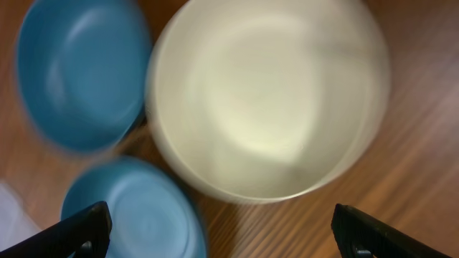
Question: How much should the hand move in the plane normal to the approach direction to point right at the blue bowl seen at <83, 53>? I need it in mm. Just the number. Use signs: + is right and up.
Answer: -203, 33

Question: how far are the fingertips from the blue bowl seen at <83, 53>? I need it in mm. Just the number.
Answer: 334

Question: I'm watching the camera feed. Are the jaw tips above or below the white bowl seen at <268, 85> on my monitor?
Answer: below

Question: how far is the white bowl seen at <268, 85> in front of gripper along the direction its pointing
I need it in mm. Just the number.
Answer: 173

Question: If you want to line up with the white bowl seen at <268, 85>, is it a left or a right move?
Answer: right

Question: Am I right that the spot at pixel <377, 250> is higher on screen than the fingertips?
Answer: no

